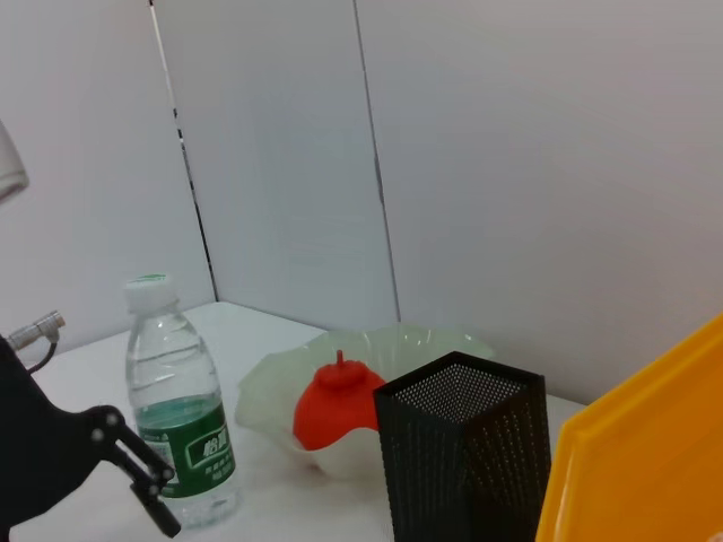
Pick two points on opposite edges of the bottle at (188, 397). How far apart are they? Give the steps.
Real span ≈ 5.9 cm
Edge pixels: (132, 410), (220, 391)
Apparent span = √((220 - 132)² + (410 - 391)²) = 90 px
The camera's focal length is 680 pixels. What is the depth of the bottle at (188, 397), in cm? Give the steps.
Depth = focal length × real span / apparent span = 680 × 5.9 / 90 = 44.6 cm
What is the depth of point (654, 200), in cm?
48.3
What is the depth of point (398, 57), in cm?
62.0
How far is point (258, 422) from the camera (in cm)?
52.6
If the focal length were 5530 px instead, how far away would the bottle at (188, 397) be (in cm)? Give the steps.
Depth = focal length × real span / apparent span = 5530 × 5.9 / 90 = 362.5 cm
